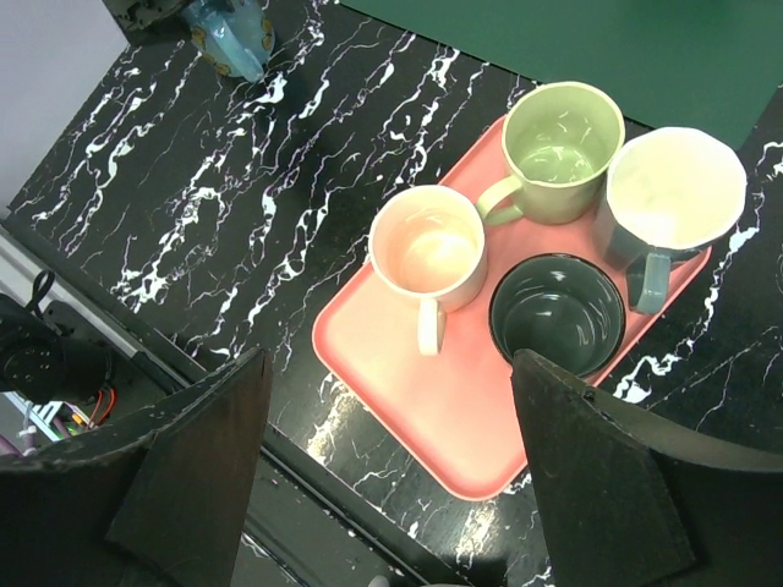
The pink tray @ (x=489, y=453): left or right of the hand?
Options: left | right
right
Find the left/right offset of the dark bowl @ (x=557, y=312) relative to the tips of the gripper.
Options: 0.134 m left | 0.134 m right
0.134 m right
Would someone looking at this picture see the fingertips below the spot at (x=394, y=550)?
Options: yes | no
no
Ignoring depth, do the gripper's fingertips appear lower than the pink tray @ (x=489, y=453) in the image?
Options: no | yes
no
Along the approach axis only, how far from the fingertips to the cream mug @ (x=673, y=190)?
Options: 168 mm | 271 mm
168 mm
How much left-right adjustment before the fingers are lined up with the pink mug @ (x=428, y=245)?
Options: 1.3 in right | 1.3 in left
1.3 in right
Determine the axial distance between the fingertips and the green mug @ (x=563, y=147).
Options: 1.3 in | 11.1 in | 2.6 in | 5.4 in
11.1 in
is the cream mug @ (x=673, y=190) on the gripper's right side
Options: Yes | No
Yes
